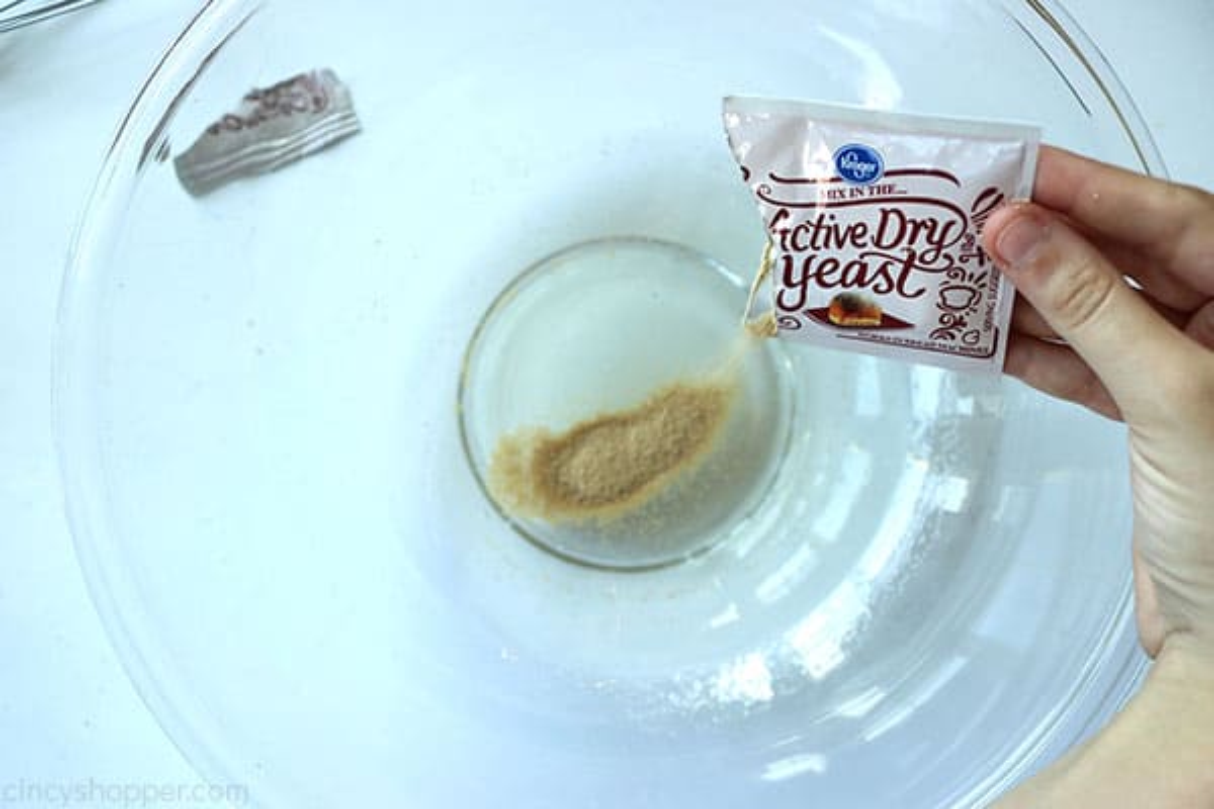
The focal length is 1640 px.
What length does the silver torn foil piece have, in centimeters? Leave out the unit.
5.8
Does a 15 cm opening suffice to grasp the white foil packet across its width? Write 1 for yes and 0 for no.
1
What is the true 3D distance from the white foil packet at column 883, row 227 to the silver torn foil piece at column 270, row 130, in centimeters? Leave out the unit.
19.5
What's the silver torn foil piece's width, in centimeters? Leave out the unit.
2.5
Tell me: the white foil packet or the silver torn foil piece, which is nearer the camera?
white foil packet
